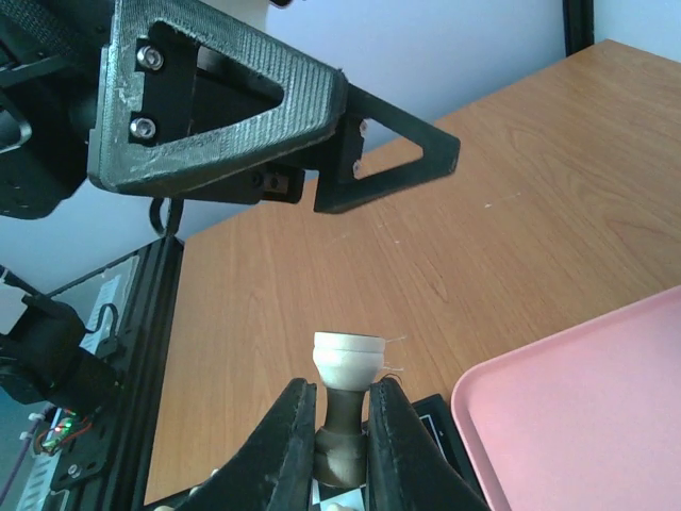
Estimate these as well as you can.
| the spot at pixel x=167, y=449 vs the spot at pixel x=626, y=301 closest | spot at pixel x=626, y=301 |
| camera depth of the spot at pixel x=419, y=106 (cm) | 67 |
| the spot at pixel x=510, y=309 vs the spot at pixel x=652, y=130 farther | spot at pixel x=652, y=130 |
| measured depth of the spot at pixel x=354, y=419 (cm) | 9 |
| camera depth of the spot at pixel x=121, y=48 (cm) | 12 |
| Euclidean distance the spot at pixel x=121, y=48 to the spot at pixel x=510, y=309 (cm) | 34 |
